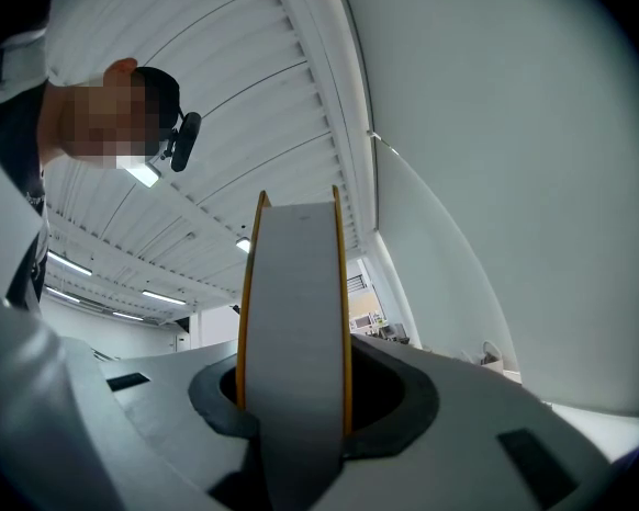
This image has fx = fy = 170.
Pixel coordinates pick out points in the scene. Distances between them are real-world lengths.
1. How far off is the spot at pixel (283, 193) from the spot at pixel (426, 256)?
Roughly 1.74 meters.
2. How far is the spot at pixel (283, 193) from me, looking through this camera?
About 2.01 meters.
3. Which is the far one, the spot at pixel (426, 256) or the spot at pixel (372, 209)?
The spot at pixel (372, 209) is the more distant one.
